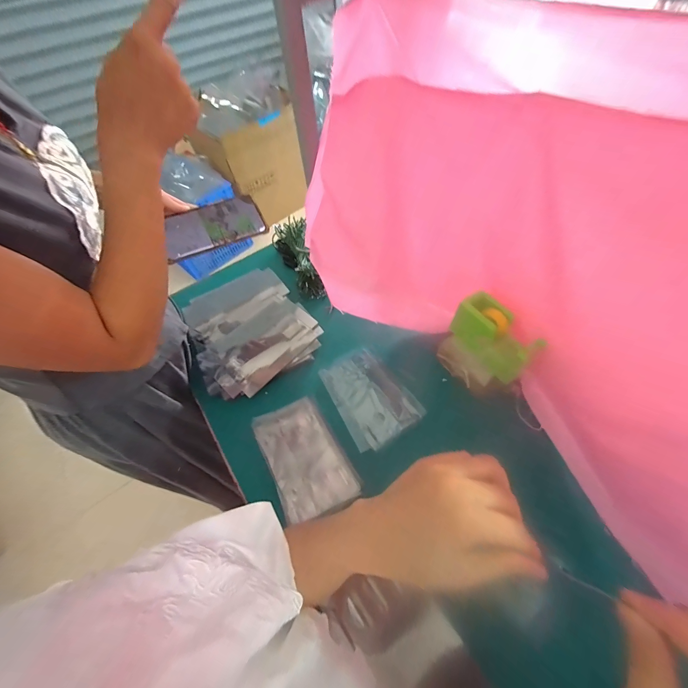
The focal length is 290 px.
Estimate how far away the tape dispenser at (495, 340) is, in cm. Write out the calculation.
Endpoints: (458, 306), (525, 367)
Physical size ≈ 14.0 cm
Size in the image = sqrt((525 - 458)^2 + (367 - 306)^2) = 91 px
Depth = focal length * physical size / size in the image = 290 * 14.0 / 91 = 44.6 cm
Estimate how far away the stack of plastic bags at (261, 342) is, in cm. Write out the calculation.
Endpoints: (202, 377), (318, 323)
Physical size ≈ 26.0 cm
Size in the image = sqrt((318 - 202)^2 + (377 - 323)^2) = 128 px
Depth = focal length * physical size / size in the image = 290 * 26.0 / 128 = 58.9 cm
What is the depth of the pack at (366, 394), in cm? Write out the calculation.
Endpoints: (344, 356), (397, 437)
Physical size ≈ 17.0 cm
Size in the image = sqrt((397 - 344)^2 + (437 - 356)^2) = 97 px
Depth = focal length * physical size / size in the image = 290 * 17.0 / 97 = 50.8 cm
